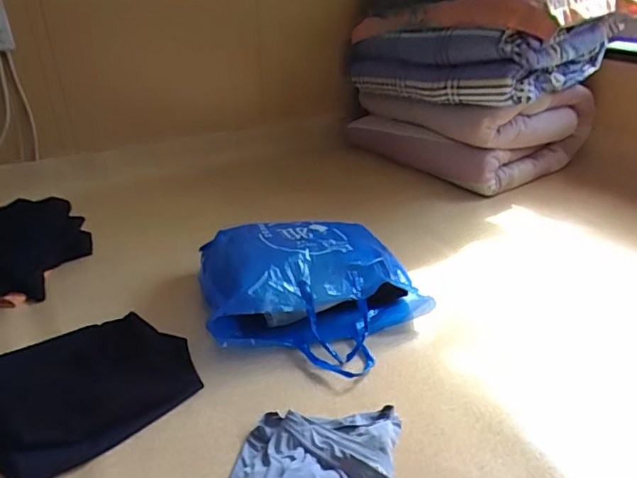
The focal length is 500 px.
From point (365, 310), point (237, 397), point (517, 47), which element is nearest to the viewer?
point (237, 397)

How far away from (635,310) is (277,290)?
772 millimetres

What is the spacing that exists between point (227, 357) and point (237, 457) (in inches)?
8.27

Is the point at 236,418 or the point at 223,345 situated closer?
the point at 236,418

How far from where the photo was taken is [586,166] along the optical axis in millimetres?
1760

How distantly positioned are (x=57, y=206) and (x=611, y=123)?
5.635 feet

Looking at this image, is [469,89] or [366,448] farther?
[469,89]

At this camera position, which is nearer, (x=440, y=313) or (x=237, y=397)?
(x=237, y=397)

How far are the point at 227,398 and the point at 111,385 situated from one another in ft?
0.58

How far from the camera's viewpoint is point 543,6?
1235 millimetres

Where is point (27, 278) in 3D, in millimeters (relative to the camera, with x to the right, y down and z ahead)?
(-599, 81, 1034)

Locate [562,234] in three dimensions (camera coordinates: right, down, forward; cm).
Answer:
(61.3, -1.2, 126.6)

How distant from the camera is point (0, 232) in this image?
1137mm

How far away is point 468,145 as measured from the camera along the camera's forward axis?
4.897ft

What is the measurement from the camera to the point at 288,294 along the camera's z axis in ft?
2.91

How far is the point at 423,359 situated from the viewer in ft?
3.00

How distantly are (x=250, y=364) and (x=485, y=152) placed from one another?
988 mm

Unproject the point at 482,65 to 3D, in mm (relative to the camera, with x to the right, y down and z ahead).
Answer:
(460, -488, 1414)

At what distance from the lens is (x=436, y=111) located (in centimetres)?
147.8

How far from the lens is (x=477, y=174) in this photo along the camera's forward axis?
4.798ft

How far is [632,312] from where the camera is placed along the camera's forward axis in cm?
106.5

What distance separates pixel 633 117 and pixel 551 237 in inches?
30.07

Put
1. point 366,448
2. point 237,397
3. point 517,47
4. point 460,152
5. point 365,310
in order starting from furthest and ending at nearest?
point 460,152, point 517,47, point 365,310, point 237,397, point 366,448
